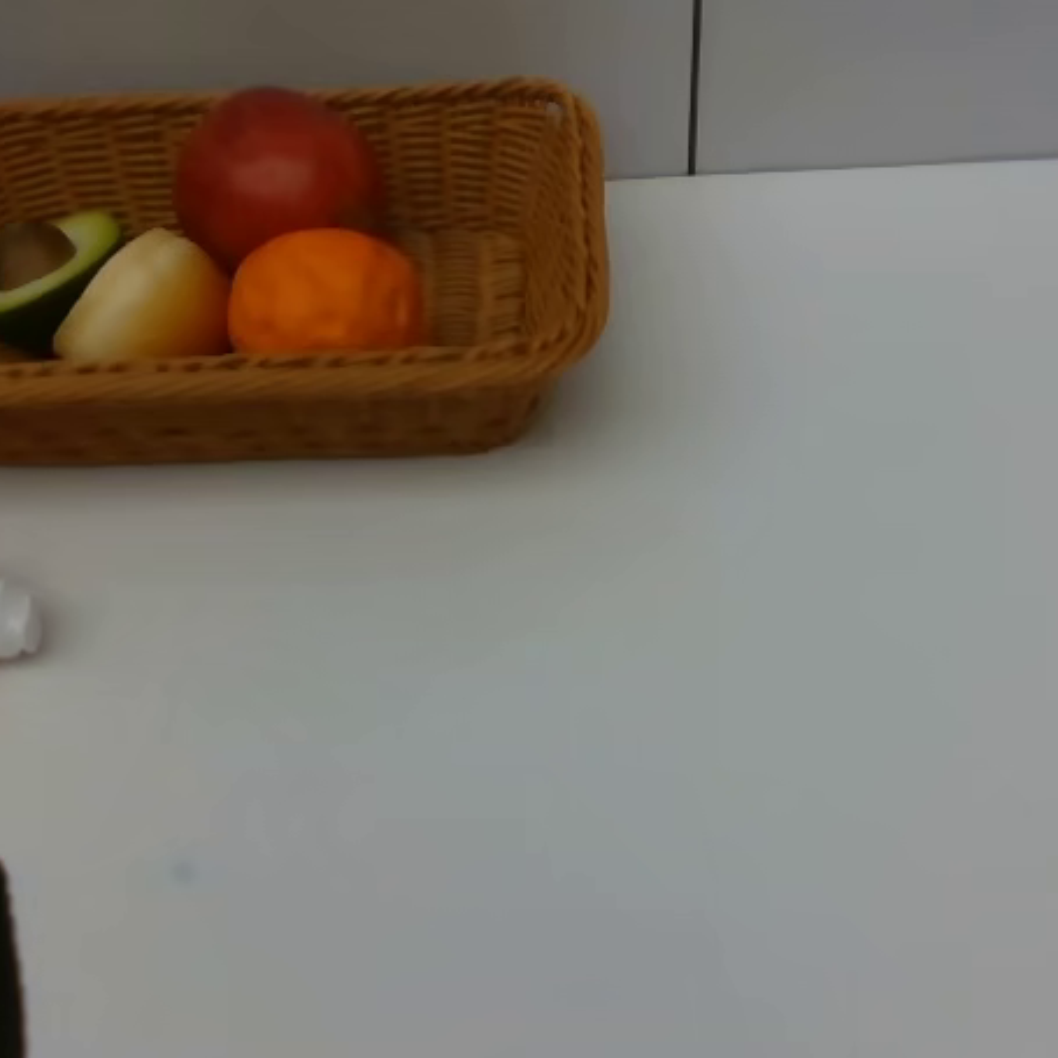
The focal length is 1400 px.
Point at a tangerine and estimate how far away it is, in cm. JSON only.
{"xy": [322, 289], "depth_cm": 49.9}
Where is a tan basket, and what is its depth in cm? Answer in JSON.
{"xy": [491, 163], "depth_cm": 61.2}
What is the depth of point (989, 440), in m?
0.523
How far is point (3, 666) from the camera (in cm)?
47.6
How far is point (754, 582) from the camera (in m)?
0.481
